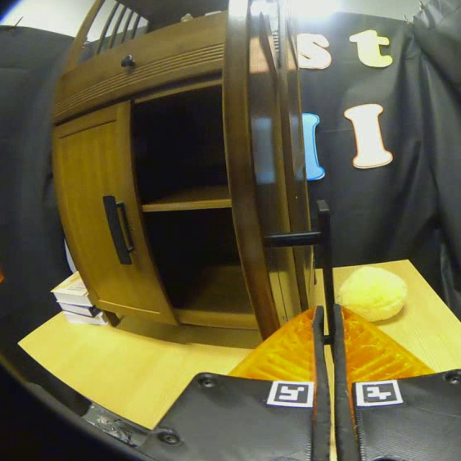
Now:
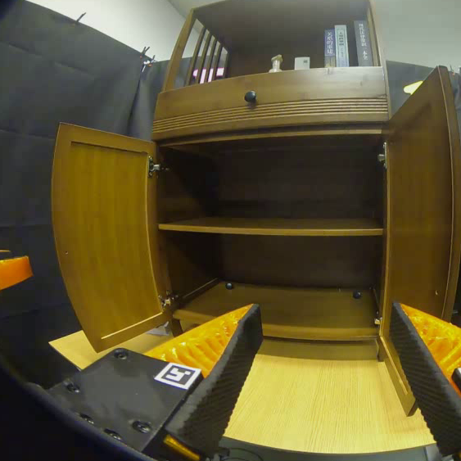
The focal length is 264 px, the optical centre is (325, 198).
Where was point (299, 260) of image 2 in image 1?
[228, 234]
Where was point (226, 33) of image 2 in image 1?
[142, 5]
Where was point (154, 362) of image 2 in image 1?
on the gripper
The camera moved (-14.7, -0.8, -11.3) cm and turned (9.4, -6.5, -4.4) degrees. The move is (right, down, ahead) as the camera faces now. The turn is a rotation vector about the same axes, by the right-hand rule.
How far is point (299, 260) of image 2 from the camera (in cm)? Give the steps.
Same point in image 1: (228, 234)
Lens distortion: too large to triangulate
Depth by eye ≈ 93.8 cm
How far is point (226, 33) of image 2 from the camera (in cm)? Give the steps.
Same point in image 1: (142, 5)
Lens distortion: too large to triangulate
Depth by eye ≈ 83.7 cm
